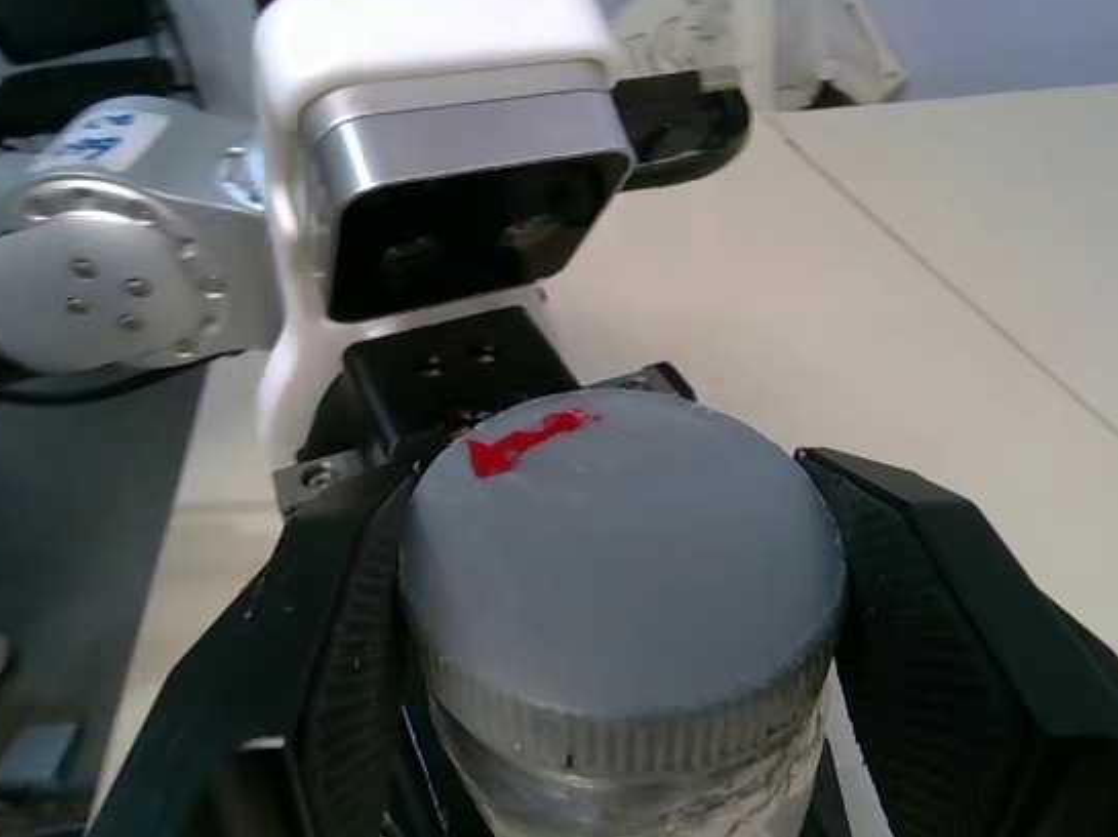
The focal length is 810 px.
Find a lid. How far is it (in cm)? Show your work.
Pixel: (622, 587)
Edges: (405, 582), (844, 582)
Apparent span = 844 - 405 = 439 px
Real span: about 4.6 cm
Distance from the camera = focal length * real span / apparent span = 810 * 4.6 / 439 = 8.5 cm
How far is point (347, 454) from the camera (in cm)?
15.0
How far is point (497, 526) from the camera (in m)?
0.09
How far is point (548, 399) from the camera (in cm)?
10.3
